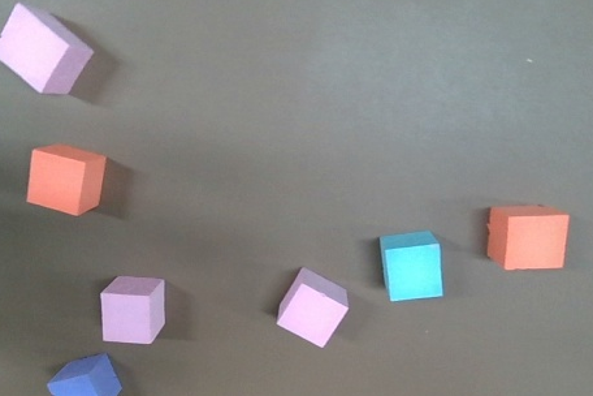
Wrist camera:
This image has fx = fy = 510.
(1) Along the viewing direction, how far away is the orange block at (66, 175)?
Solution: Roughly 54.7 centimeters from the viewpoint.
(2) How wide is the pale pink block at (315, 302), so I know how far to open the claw?
Solution: The pale pink block at (315, 302): about 7.1 centimeters.
(3) Please report the distance between the lens and the pale pink block at (315, 302).
Solution: Around 57.4 centimeters.
